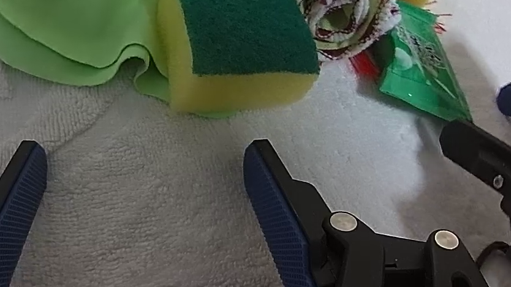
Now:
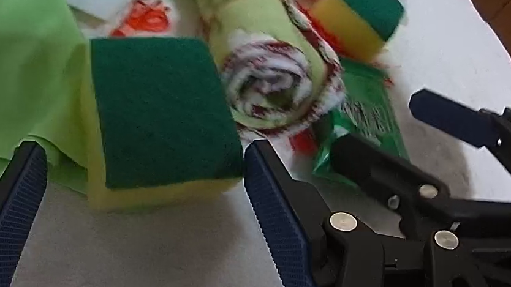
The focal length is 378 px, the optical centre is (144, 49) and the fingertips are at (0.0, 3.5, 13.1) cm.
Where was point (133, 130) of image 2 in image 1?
[218, 22]
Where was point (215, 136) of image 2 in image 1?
[293, 34]
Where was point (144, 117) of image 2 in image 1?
[227, 13]
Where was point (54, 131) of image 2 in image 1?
[136, 40]
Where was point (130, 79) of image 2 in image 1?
out of view
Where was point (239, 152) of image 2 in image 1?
[313, 49]
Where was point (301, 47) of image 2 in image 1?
out of view
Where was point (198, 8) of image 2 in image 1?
out of view
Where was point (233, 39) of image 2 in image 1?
out of view
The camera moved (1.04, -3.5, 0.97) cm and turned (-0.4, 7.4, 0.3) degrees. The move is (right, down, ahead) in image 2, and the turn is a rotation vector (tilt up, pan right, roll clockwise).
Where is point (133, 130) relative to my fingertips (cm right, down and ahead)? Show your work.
In image 1: (218, 22)
Lens distortion: small
Without the rotation = (218, 22) rotated by (0.4, -7.4, -0.3) degrees = (168, 20)
Shift in y = 20 − 130 = -110 px
Pixels from centre = 20 − 49 = -29 px
Depth = (focal length × move down − pixels from centre × move ahead) ÷ shift = (378 × (-3.5) − (-29) × 0.97) ÷ (-110) = (-1323 − (-28.13)) ÷ (-110) = -1294.87 ÷ (-110) = 11.8 cm
Right of the camera = (x − centre x) × depth ÷ focal length = (133 − 144) × 11.8 ÷ 378 = -0.3 cm
Down from the camera = (y − centre y) × depth ÷ focal length = (130 − 49) × 11.8 ÷ 378 = 2.5 cm
Offset = (right, down, depth) − fingertips = (-0.3, 2.5, 11.8) − (0.0, 3.5, 13.1) = (-0.3, -1.0, -1.3) cm
If I closed now, would that point be between the fingertips? maybe
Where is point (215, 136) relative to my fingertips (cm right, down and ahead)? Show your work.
In image 1: (293, 34)
Lens distortion: small
Without the rotation = (293, 34) rotated by (0.4, -7.4, -0.3) degrees = (239, 31)
Shift in y = 31 − 136 = -105 px
Pixels from centre = 31 − 49 = -18 px
Depth = (focal length × move down − pixels from centre × move ahead) ÷ shift = (378 × (-3.5) − (-18) × 0.97) ÷ (-105) = (-1323 − (-17.46)) ÷ (-105) = -1305.54 ÷ (-105) = 12.4 cm
Right of the camera ≈ 2.4 cm
Down from the camera ≈ 3.0 cm
Offset = (right, down, depth) − fingertips = (2.4, 3.0, 12.4) − (0.0, 3.5, 13.1) = (2.4, -0.5, -0.7) cm
If I closed now, would that point be between the fingertips? maybe
